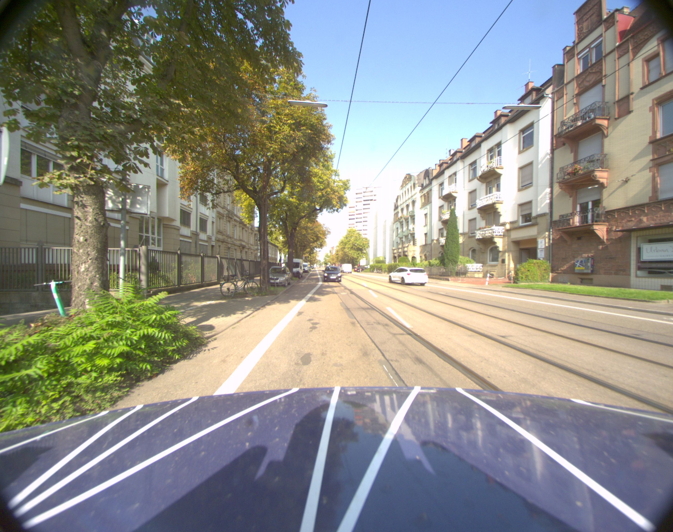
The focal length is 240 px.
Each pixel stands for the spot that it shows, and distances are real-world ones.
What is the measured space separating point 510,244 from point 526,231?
6.76 feet

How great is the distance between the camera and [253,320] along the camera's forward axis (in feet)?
24.9

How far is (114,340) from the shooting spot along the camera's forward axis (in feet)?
10.1

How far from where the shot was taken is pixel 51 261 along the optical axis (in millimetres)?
11521

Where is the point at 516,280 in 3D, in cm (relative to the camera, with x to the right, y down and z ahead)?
(1428, 98, 1886)

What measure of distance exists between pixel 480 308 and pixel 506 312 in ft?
3.00

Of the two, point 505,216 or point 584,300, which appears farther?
point 505,216

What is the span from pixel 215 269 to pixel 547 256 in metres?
26.0

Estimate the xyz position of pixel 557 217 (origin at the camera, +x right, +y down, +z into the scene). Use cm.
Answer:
(1751, -409, 1880)

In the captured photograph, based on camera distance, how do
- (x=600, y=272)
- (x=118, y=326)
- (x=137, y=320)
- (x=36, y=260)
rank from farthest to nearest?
1. (x=600, y=272)
2. (x=36, y=260)
3. (x=137, y=320)
4. (x=118, y=326)

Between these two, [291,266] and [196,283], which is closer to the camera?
[196,283]

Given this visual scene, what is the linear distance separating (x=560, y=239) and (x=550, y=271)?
2.59 meters

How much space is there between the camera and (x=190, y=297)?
11.1 m

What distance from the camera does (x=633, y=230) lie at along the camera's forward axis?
13497 mm

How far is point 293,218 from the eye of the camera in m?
23.0

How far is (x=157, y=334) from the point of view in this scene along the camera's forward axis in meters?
3.68

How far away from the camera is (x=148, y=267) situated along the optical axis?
9977 mm

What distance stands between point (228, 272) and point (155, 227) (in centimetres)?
753

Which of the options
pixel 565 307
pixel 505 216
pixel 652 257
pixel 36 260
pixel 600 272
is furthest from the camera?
pixel 505 216

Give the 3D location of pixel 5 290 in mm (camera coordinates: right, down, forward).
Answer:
(-13027, 863, 9253)

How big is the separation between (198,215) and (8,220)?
52.3 feet

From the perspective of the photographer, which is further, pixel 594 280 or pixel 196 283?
pixel 594 280

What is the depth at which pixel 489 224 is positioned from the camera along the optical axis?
26.0 meters
